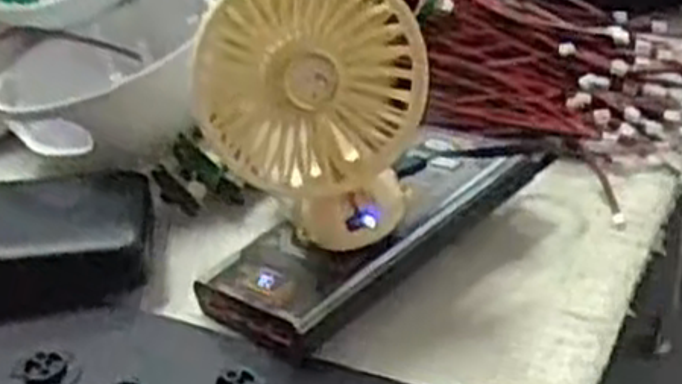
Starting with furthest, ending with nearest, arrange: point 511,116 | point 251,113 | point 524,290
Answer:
point 511,116
point 524,290
point 251,113

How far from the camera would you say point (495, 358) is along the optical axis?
0.45 meters

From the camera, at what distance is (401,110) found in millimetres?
443

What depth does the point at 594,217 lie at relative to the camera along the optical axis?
1.711ft

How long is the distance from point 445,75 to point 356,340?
0.17 metres

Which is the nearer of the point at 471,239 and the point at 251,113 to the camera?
the point at 251,113

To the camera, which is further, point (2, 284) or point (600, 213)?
point (600, 213)

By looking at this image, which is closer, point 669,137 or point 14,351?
point 14,351

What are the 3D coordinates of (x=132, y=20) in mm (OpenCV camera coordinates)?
(-106, -87, 583)

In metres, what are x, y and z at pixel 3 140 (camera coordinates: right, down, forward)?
(-0.164, -0.025, 0.556)

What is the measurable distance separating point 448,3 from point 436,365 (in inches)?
9.01

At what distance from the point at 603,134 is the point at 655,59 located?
0.205 ft

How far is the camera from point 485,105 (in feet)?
1.85

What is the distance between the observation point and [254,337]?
450 mm

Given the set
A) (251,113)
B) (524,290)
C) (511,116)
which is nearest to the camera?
(251,113)

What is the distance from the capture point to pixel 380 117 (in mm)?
447

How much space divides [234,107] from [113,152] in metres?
0.12

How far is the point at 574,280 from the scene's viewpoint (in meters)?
0.49

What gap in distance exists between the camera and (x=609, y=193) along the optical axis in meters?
0.54

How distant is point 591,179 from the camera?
543mm

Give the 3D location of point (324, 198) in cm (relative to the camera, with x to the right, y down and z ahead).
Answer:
(-0.6, 0.2, 43.2)

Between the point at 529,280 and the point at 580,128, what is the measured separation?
0.11 m

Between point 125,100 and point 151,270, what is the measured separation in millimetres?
81
